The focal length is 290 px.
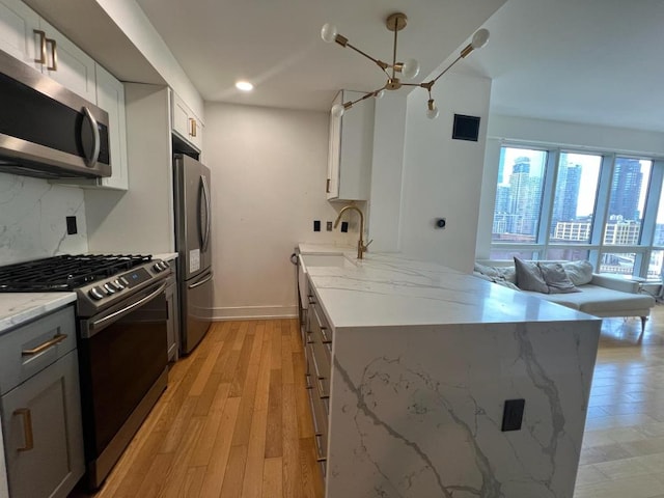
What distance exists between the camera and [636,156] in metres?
4.85

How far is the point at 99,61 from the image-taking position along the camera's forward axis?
1.87m

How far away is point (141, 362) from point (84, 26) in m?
1.81

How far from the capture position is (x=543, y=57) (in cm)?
254

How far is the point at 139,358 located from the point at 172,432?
48 cm

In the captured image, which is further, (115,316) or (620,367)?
(620,367)

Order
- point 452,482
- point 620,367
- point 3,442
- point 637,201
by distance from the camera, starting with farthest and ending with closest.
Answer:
point 637,201 > point 620,367 > point 452,482 > point 3,442

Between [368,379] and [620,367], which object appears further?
[620,367]

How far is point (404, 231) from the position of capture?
3178 mm

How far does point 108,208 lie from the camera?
2.22 meters

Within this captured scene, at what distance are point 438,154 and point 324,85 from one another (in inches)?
54.0

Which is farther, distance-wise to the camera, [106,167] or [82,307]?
[106,167]

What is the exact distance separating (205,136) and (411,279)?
277cm

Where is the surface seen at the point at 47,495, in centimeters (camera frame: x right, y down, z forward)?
(-104, 90, 108)

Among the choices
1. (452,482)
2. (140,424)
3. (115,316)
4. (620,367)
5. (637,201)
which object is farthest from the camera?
(637,201)

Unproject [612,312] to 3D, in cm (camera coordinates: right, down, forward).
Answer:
(326, 74, 341)

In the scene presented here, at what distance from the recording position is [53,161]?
1.34 metres

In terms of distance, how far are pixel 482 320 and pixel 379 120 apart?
2.30 m

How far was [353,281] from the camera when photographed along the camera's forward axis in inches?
62.9

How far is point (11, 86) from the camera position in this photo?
115 cm

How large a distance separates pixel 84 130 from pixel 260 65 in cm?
138

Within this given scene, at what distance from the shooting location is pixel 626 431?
73.7 inches

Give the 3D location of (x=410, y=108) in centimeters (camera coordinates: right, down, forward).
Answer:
(81, -145, 303)
